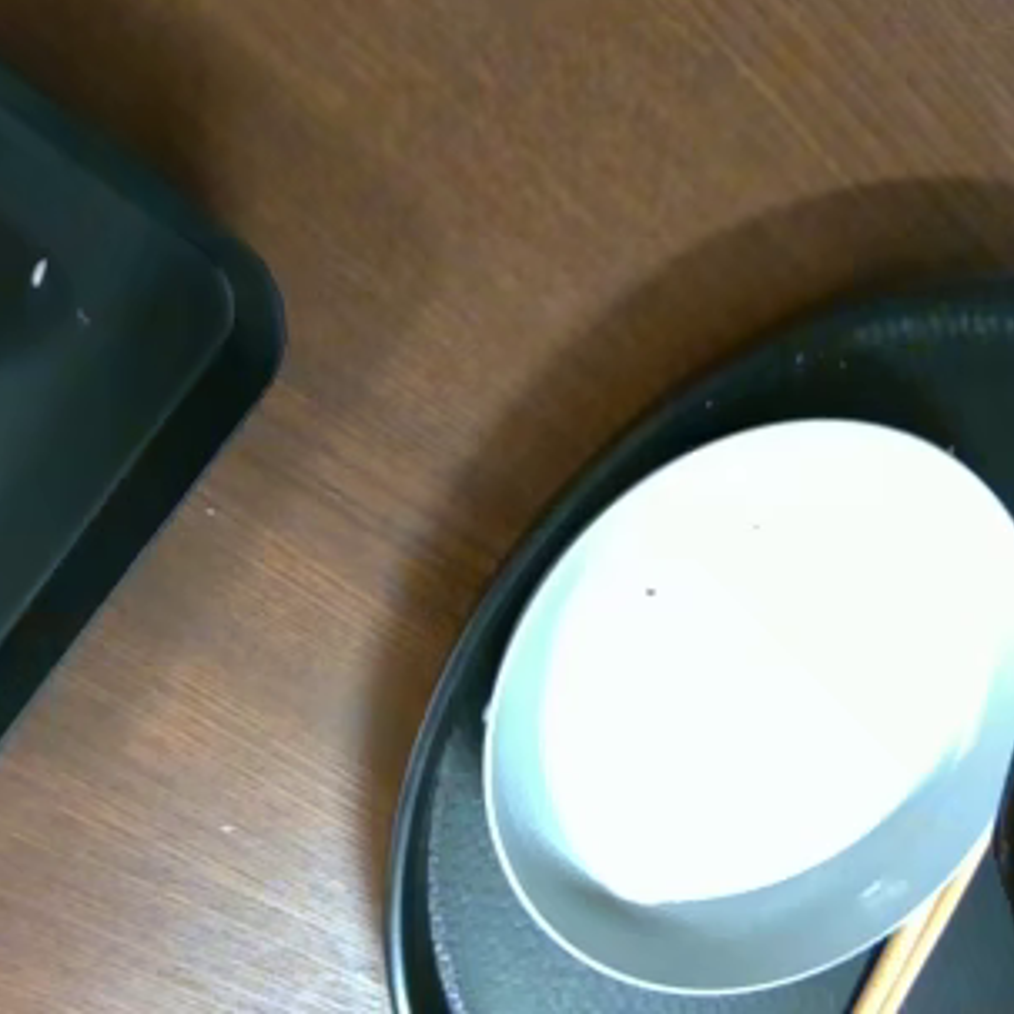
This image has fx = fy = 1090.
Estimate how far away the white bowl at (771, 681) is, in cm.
33.1
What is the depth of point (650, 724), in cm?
33.5
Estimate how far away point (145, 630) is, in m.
0.294
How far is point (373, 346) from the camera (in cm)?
29.4
